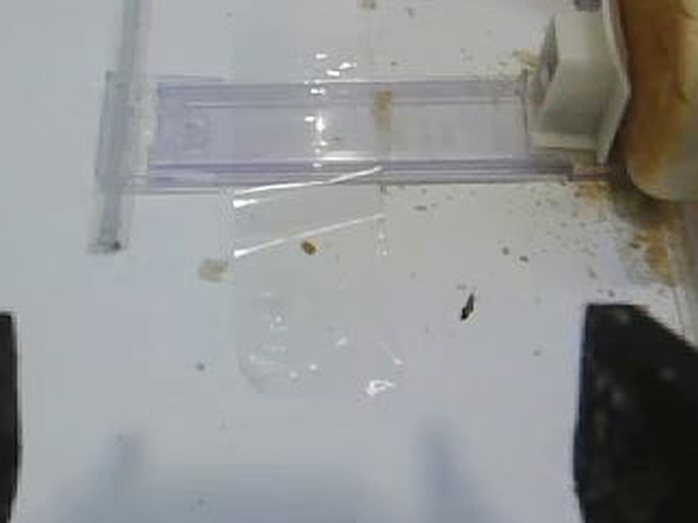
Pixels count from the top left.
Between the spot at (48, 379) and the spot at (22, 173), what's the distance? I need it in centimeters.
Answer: about 6.7 centimeters
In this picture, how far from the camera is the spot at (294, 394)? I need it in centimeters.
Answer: about 28.9 centimeters
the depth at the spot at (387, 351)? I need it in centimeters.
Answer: about 29.5 centimeters
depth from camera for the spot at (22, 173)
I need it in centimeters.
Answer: about 31.7 centimeters
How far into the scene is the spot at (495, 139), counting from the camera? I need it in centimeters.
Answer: about 32.5 centimeters
